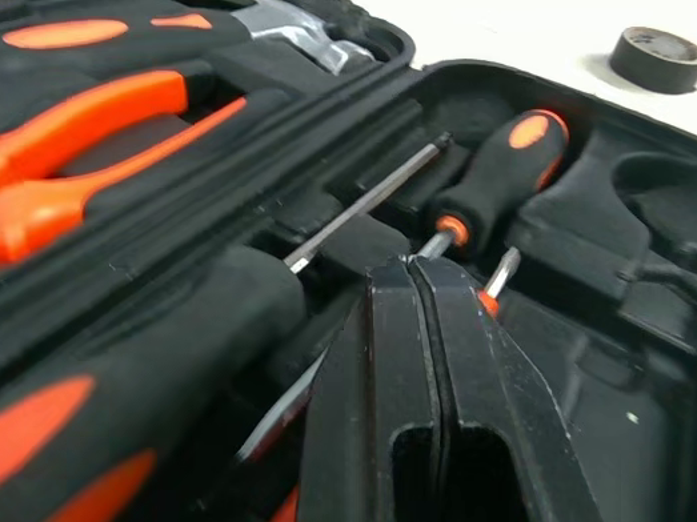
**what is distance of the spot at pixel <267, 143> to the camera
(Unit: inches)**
Approximately 6 inches

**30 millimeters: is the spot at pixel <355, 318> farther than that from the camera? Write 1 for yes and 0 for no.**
1

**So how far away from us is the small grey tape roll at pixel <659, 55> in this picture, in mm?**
Approximately 275 millimeters

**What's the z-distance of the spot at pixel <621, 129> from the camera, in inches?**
Approximately 7 inches

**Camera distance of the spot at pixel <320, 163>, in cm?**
Approximately 15 centimeters

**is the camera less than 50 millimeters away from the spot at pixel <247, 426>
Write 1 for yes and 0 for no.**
0

